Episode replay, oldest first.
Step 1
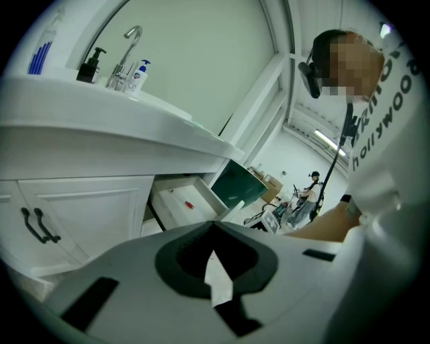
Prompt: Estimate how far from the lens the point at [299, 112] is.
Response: about 1.96 m

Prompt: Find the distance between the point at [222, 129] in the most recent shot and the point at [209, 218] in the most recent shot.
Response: about 1.26 m

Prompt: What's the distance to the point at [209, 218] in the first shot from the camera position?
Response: about 0.40 m

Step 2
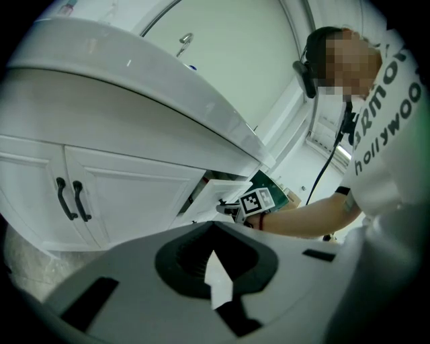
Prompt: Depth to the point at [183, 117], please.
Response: about 0.14 m

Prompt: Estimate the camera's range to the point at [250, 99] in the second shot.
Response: about 0.93 m

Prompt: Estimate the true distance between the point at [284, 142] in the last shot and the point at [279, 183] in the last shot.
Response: about 1.24 m

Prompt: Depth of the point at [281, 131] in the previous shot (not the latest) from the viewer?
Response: about 3.21 m

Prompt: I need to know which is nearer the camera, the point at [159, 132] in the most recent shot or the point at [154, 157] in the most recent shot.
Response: the point at [159, 132] in the most recent shot

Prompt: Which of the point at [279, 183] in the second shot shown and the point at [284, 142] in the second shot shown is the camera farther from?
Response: the point at [279, 183] in the second shot shown

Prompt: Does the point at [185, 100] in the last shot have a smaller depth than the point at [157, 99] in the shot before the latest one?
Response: yes

